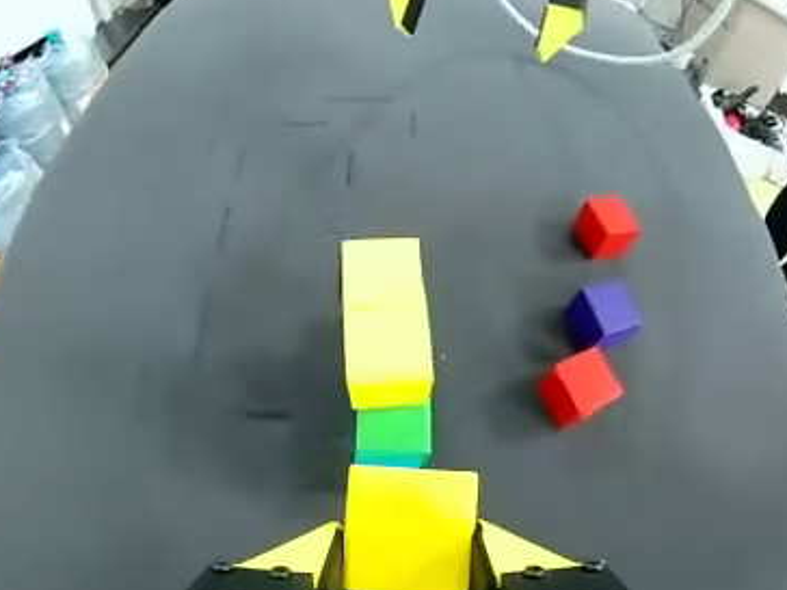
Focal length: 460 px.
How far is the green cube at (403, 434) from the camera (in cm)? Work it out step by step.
Physical size ≈ 2.9 cm
Edge pixels: (357, 434), (431, 434)
Apparent size = 431 - 357 = 74 px
Distance = focal length × physical size / apparent size = 460 × 2.9 / 74 = 18.0 cm
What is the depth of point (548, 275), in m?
0.28
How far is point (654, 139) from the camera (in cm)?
35.2
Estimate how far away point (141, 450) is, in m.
0.23
